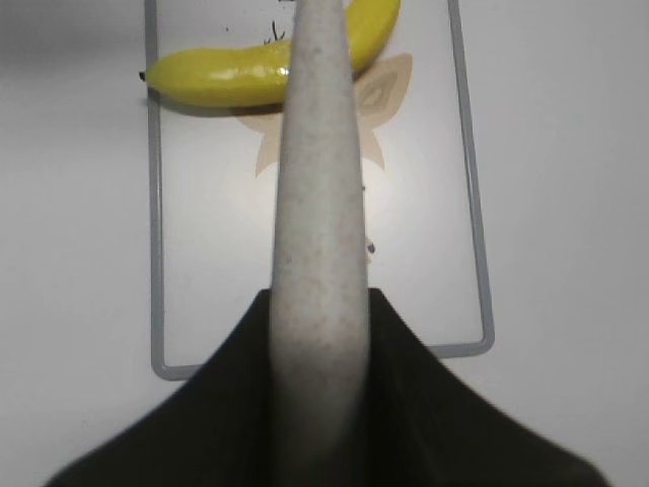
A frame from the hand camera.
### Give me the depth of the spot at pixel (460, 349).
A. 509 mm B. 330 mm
B

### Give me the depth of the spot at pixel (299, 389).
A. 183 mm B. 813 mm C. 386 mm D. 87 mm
D

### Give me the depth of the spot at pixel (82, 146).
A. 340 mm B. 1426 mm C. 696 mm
A

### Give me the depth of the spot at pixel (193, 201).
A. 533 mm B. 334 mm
B

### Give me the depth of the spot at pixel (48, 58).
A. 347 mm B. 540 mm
A

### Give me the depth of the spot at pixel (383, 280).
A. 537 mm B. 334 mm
B

